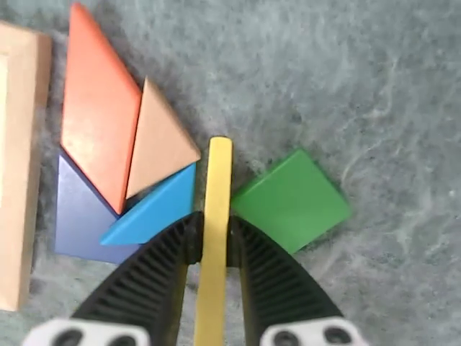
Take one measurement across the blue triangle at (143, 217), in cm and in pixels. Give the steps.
Physical span ≈ 4.5 cm
Edges: (103, 244), (194, 185)
Span in pixels = √((194 - 103)² + (244 - 185)²) = 108 px
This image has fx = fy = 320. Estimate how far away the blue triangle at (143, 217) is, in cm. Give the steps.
Distance = focal length × physical span / span in pixels = 320 × 4.5 / 108 = 13.3 cm
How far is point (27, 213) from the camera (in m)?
0.131
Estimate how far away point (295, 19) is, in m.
0.112
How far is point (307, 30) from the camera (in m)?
0.113
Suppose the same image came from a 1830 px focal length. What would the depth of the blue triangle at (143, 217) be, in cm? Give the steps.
Distance = focal length × physical span / span in pixels = 1830 × 4.5 / 108 = 76.2 cm
